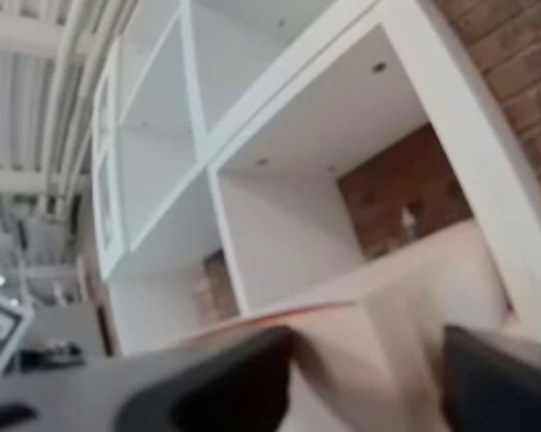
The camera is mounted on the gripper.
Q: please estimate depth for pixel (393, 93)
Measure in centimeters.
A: 28.7 centimeters
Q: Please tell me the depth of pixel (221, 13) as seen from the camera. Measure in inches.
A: 19.7 inches
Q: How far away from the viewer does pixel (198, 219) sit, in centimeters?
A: 58.9 centimeters
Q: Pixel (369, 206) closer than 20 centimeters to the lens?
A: no
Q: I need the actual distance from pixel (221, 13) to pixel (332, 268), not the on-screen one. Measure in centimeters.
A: 47.3 centimeters
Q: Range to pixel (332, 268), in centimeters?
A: 42.8 centimeters
